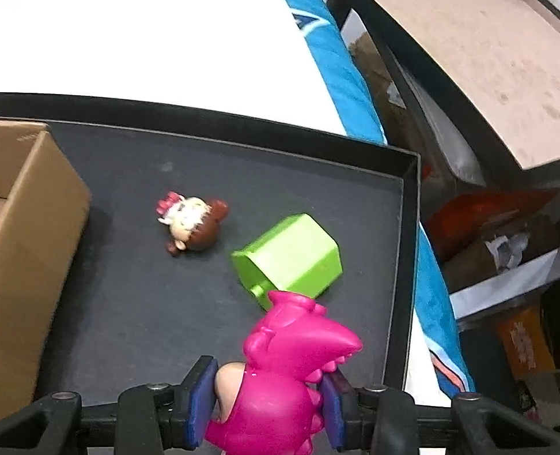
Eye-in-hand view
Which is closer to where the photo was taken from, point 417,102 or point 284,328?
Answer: point 284,328
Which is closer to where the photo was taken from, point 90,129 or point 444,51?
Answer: point 90,129
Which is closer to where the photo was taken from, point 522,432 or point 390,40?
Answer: point 522,432
